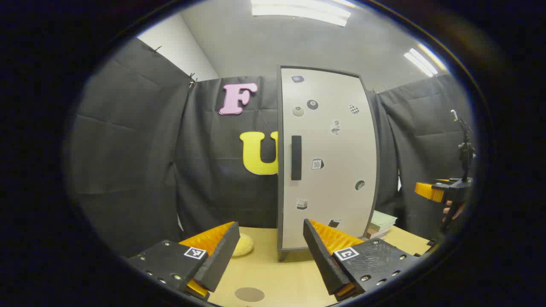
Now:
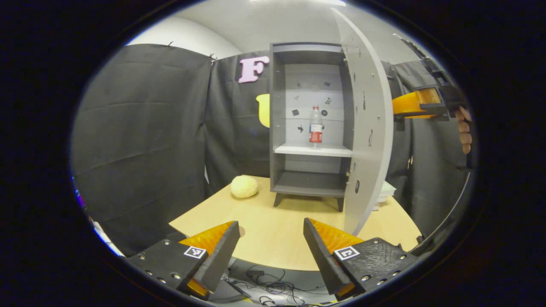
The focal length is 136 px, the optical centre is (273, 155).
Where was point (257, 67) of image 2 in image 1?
[242, 96]
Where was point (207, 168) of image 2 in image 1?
[180, 219]
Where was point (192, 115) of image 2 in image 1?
[161, 150]
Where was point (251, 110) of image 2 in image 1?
[233, 151]
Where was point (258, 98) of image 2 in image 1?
[243, 136]
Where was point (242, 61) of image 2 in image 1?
[226, 87]
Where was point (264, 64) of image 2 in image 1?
[251, 93]
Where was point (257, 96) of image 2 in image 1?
[242, 133]
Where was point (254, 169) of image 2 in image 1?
[237, 221]
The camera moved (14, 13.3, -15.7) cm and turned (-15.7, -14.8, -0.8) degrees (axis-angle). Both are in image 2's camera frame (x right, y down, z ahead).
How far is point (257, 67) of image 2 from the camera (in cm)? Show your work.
Same point in image 1: (242, 96)
Lens distortion: too large to triangulate
Depth: about 96.9 cm
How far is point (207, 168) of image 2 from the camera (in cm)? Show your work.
Same point in image 1: (180, 219)
Lens distortion: too large to triangulate
Depth: about 117.9 cm
